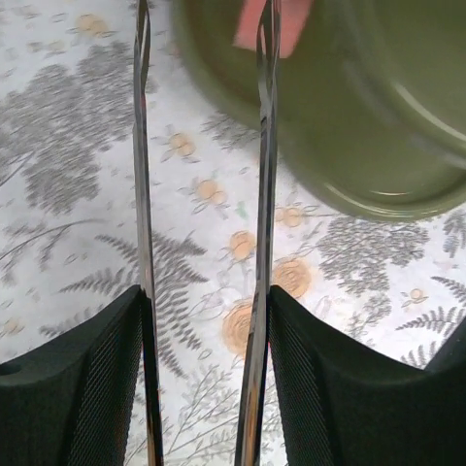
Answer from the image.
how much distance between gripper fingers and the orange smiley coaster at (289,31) 0.187 m away.
